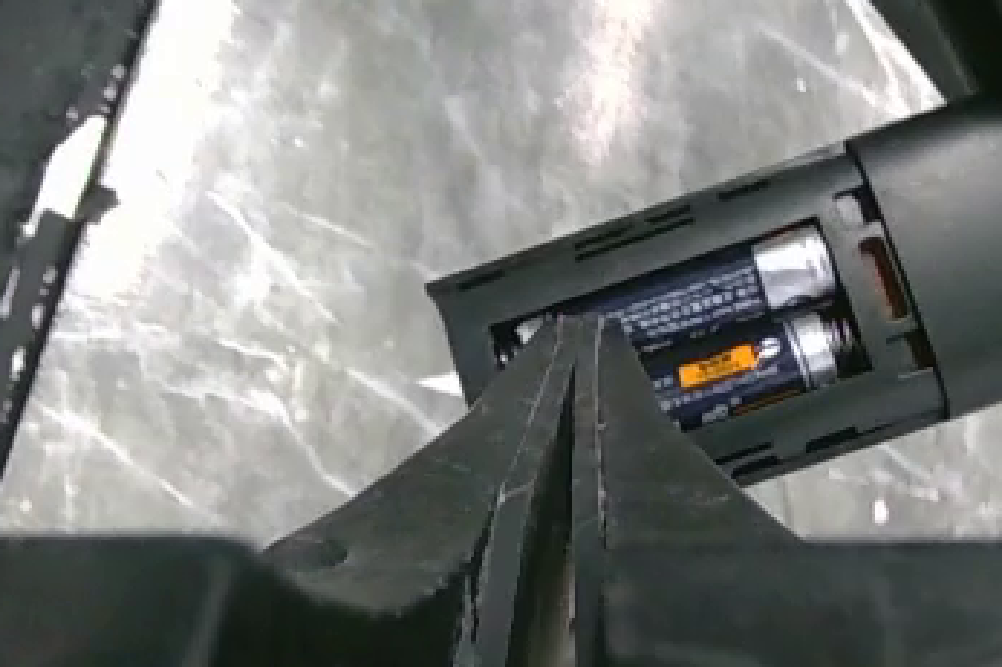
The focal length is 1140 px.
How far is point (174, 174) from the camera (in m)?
0.330
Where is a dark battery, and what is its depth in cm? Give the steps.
Pixel: (743, 371)
Edges: (740, 328), (764, 405)
Apparent size = √((764 − 740)² + (405 − 328)²) = 81 px
True size ≈ 1.0 cm
Depth = focal length × true size ÷ apparent size = 1140 × 1.0 ÷ 81 = 14.1 cm
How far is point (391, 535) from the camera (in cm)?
7.9
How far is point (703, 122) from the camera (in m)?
0.376
